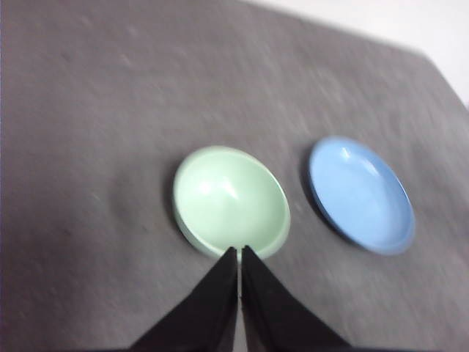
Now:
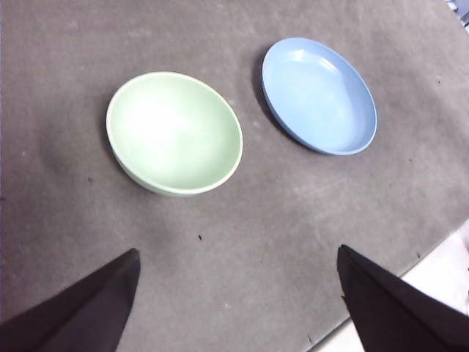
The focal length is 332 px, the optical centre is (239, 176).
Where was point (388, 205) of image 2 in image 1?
[420, 312]
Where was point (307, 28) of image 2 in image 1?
[352, 131]
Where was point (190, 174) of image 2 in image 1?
[233, 241]
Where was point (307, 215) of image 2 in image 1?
[337, 306]
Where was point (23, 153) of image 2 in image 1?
[96, 196]
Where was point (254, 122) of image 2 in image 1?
[296, 205]
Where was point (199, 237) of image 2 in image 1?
hidden
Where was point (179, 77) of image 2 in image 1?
[239, 154]
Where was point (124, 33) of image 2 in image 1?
[198, 112]
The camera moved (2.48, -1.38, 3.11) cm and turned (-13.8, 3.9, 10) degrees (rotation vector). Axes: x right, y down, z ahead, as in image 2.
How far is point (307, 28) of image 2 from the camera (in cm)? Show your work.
Same point in image 1: (352, 131)
Lens distortion: small
With the camera's turn undone = (352, 131) rotated by (13.8, -3.9, -10) degrees = (317, 29)
Shift in x = 317 - 307 = 10 px
Pixels from centre = 317 - 239 = 78 px
Depth = (focal length × move right - pixels from centre × move ahead) / shift = (332 × 2.48 - 78 × 3.11) / 10 = (823.36 - 242.58) / 10 = 580.78 / 10 = 58.1 cm
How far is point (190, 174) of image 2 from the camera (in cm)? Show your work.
Same point in image 1: (233, 241)
Lens distortion: small
With the camera's turn undone = (233, 241) rotated by (13.8, -3.9, -10) degrees = (215, 163)
Shift in x = 215 - 190 = 25 px
Pixels from centre = 215 - 239 = -24 px
Depth = (focal length × move right - pixels from centre × move ahead) / shift = (332 × 2.48 - (-24) × 3.11) / 25 = (823.36 - (-74.64)) / 25 = 898 / 25 = 35.9 cm
